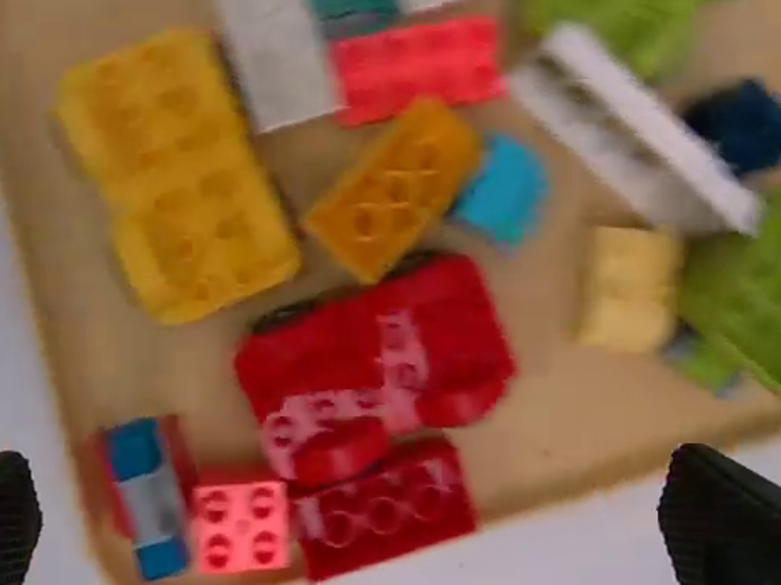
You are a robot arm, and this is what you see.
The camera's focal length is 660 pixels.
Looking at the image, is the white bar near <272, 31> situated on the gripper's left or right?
Left.
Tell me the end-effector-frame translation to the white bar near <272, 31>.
2.8 cm to the left / 3.9 cm up / 17.5 cm forward.
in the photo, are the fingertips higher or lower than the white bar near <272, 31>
Lower.
